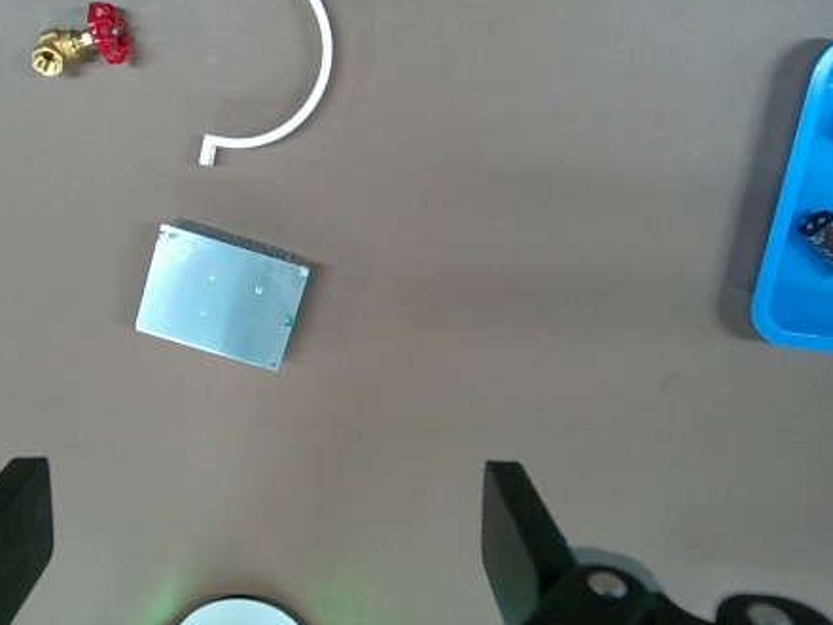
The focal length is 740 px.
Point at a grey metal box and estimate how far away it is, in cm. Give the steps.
Position in the image: (224, 292)
Endpoints: (149, 272), (297, 314)
Apparent span = sqrt((297 - 149)**2 + (314 - 272)**2) = 154 px
True span ~ 13.0 cm
Distance = focal length * true span / apparent span = 740 * 13.0 / 154 = 62.5 cm
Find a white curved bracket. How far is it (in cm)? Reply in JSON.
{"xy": [212, 141], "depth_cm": 61.0}
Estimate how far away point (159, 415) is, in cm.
69.1
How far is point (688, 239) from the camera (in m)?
0.641
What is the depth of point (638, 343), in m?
0.663
